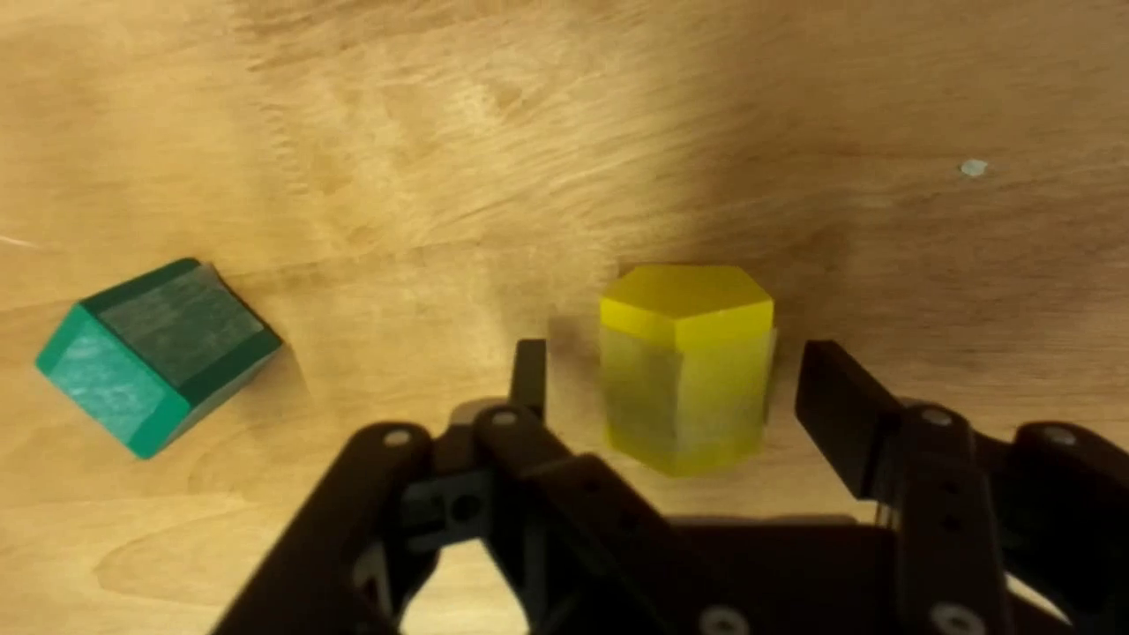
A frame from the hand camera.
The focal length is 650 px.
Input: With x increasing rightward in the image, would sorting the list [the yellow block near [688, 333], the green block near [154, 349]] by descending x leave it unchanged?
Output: yes
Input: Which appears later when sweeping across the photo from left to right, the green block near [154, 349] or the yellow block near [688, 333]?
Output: the yellow block
